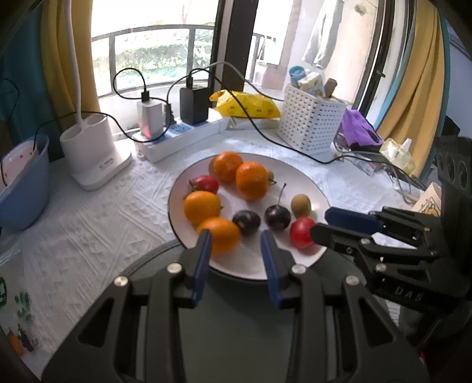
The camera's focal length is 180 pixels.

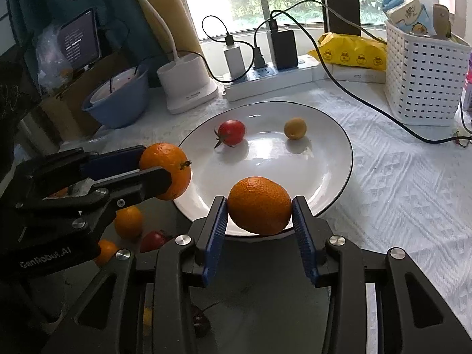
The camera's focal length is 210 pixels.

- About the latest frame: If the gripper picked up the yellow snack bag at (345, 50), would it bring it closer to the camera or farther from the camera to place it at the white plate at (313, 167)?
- Closer.
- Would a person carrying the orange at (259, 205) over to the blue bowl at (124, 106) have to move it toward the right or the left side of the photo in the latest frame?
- Left.
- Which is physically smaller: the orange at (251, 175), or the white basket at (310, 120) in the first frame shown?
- The orange.
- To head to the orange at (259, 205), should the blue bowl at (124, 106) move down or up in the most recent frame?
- Down.
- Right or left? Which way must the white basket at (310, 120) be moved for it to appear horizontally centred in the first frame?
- Left.
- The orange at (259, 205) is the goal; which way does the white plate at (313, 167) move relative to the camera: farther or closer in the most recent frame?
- Closer.
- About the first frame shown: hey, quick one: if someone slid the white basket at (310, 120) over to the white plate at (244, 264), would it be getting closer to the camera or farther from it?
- Closer.
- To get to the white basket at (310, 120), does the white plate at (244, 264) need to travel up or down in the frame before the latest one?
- Up.
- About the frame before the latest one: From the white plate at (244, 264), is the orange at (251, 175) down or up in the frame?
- Up.
